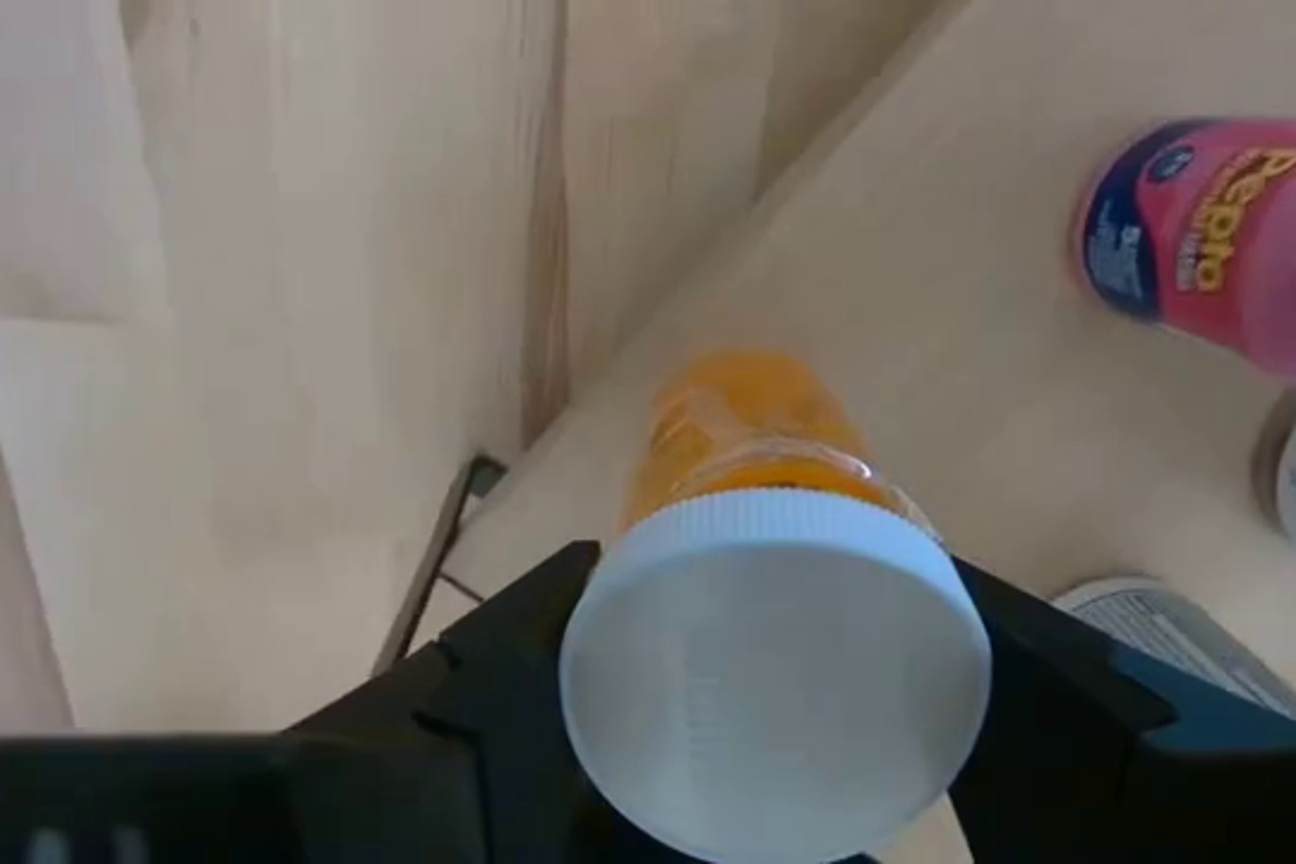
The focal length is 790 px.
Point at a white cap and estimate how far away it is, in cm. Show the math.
Location: (776, 661)
Opposite edges: (562, 675), (989, 675)
Size in the image = 989 - 562 = 427 px
Actual size ≈ 4.1 cm
Distance = focal length * actual size / size in the image = 790 * 4.1 / 427 = 7.6 cm
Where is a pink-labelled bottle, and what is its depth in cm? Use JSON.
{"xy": [1268, 226], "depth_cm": 10.7}
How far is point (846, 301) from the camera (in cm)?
15.4
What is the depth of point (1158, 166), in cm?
13.3
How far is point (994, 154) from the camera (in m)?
0.14
